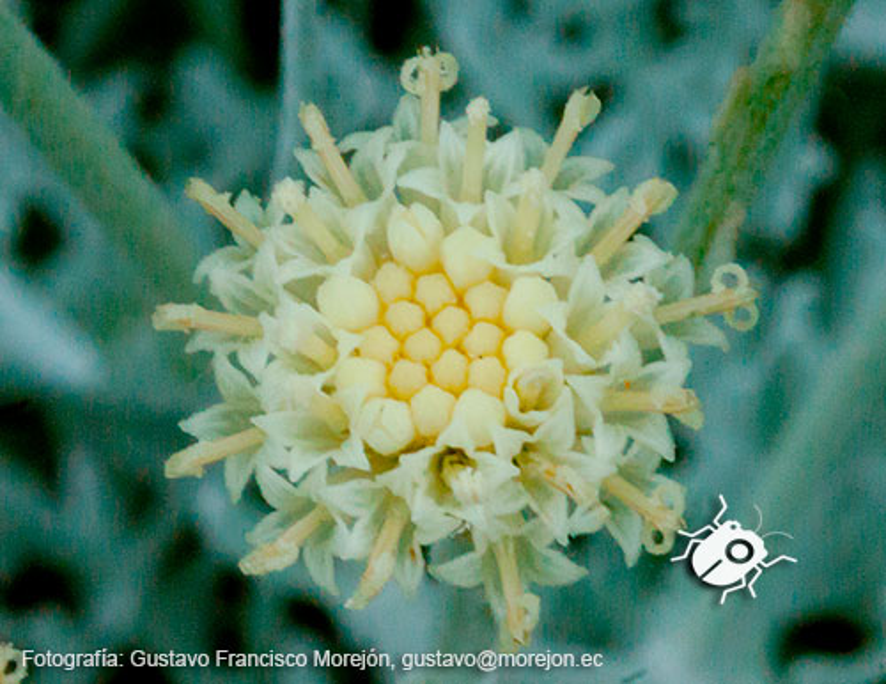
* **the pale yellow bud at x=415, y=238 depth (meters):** 0.048
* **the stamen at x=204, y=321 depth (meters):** 0.049
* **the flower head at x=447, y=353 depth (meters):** 0.048
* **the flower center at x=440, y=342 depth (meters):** 0.048
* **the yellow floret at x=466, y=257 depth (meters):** 0.048
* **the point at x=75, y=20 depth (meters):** 0.059
